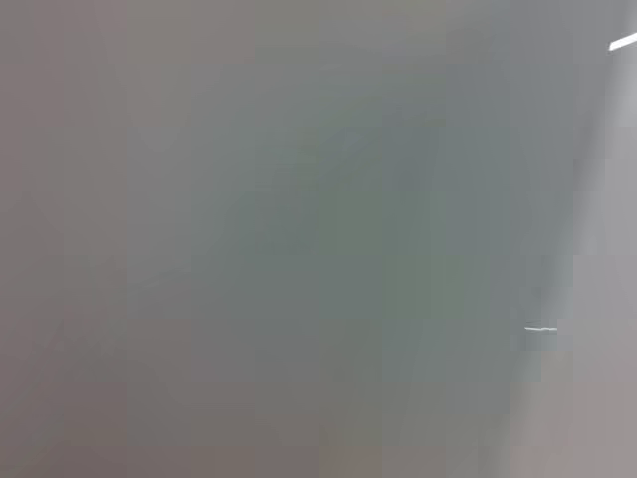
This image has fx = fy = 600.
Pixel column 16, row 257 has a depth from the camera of 257 millimeters.
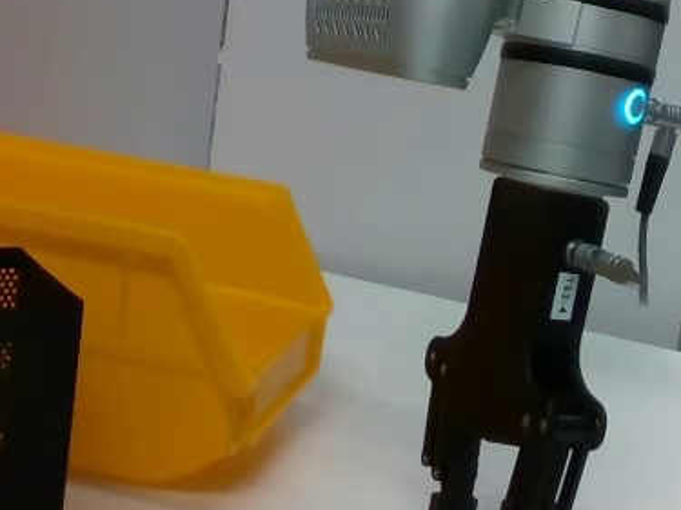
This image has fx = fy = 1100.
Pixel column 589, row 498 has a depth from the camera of 551 millimeters.
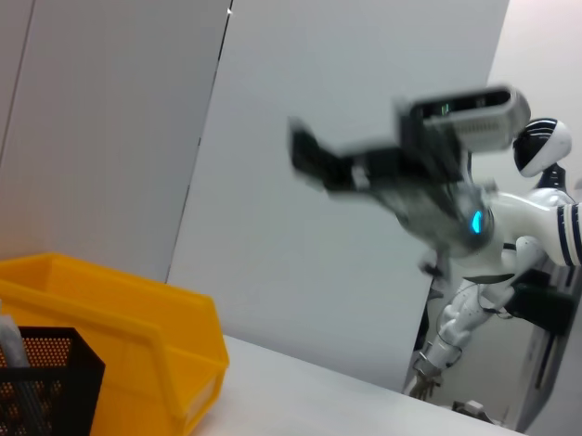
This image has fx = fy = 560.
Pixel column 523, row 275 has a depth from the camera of 1917 millimeters.
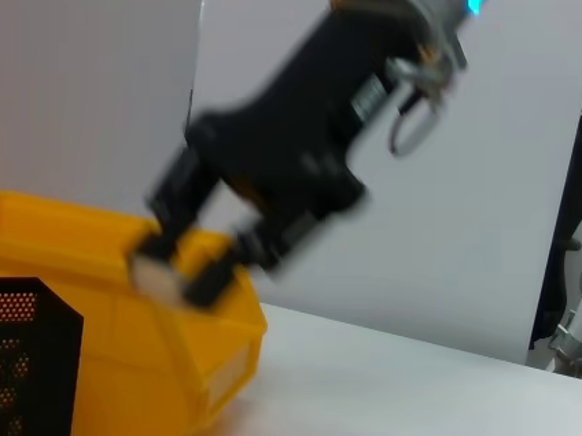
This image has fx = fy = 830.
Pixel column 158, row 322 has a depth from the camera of 470 millimeters.
